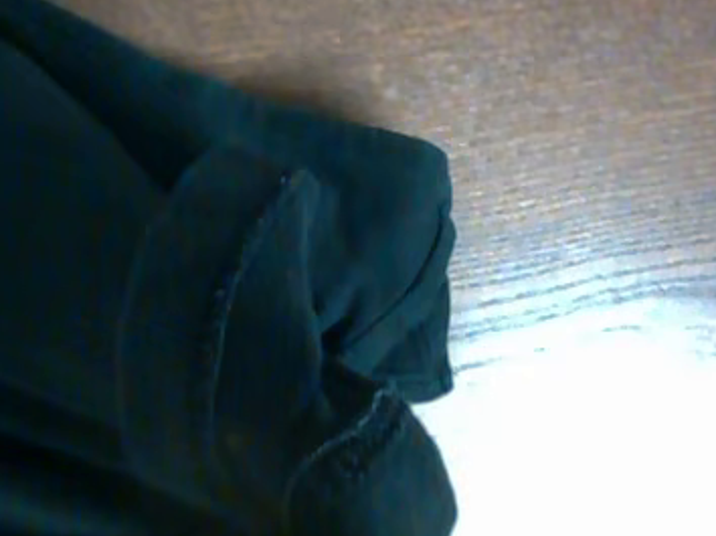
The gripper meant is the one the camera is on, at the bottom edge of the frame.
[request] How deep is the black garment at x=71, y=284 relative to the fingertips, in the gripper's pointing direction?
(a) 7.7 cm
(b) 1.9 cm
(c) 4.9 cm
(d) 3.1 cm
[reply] a
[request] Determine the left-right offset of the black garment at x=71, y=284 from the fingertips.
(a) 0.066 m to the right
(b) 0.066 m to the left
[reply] b
